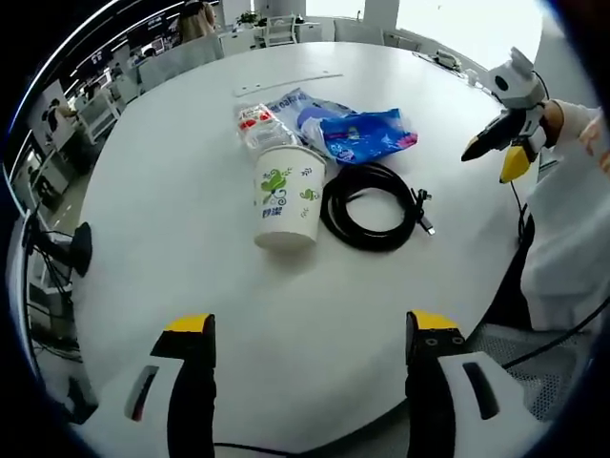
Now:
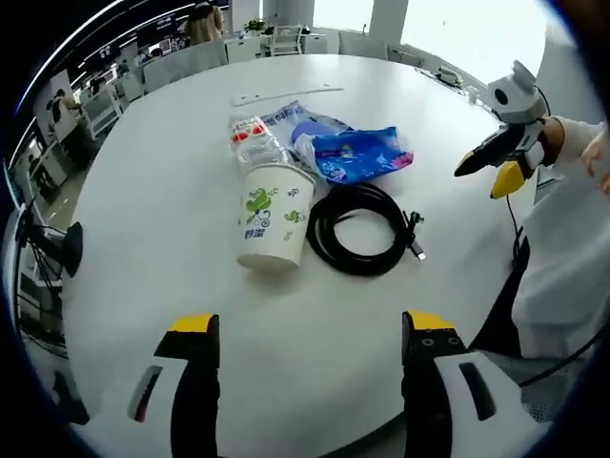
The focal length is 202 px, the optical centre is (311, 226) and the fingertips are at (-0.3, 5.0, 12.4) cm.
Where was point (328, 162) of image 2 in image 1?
[336, 144]
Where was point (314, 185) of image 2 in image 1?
[324, 165]
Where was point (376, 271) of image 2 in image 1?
[388, 247]
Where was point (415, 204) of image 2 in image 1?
[421, 182]
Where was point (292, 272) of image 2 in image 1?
[309, 249]
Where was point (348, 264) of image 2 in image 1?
[361, 241]
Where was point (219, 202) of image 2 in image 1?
[229, 191]
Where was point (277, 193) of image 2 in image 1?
[291, 173]
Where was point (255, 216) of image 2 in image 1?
[271, 195]
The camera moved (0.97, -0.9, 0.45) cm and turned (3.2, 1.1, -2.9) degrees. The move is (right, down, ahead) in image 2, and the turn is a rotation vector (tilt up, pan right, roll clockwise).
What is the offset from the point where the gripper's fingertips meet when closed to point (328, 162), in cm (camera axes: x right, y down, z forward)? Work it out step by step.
In image 1: (336, 144)
Lens distortion: small
Without the rotation = (336, 144) rotated by (-3.2, -1.1, 2.9) degrees = (335, 158)
Shift in x = 335 - 328 = 7 px, too small to triangulate
Depth ≈ 22.1 cm
Right of the camera ≈ 1.9 cm
Down from the camera ≈ -7.3 cm
Offset = (right, down, depth) - fingertips = (1.9, -7.3, 22.1) - (-0.3, 5.0, 12.4) = (2.2, -12.3, 9.7) cm
Would the fingertips close on that exact spot? no
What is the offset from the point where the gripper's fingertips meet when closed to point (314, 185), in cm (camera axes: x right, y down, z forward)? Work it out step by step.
In image 1: (324, 165)
Lens distortion: small
Without the rotation = (324, 165) rotated by (-3.2, -1.1, 2.9) degrees = (323, 178)
Shift in x = 323 - 314 = 9 px, too small to triangulate
Depth ≈ 18.9 cm
Right of the camera = (x - centre x) · depth / focal length = (314 - 311) · 18.9 / 202 = 0.3 cm
Down from the camera = (y - centre y) · depth / focal length = (185 - 226) · 18.9 / 202 = -3.8 cm
Offset = (right, down, depth) - fingertips = (0.3, -3.8, 18.9) - (-0.3, 5.0, 12.4) = (0.6, -8.8, 6.5) cm
Would the fingertips close on that exact spot? no
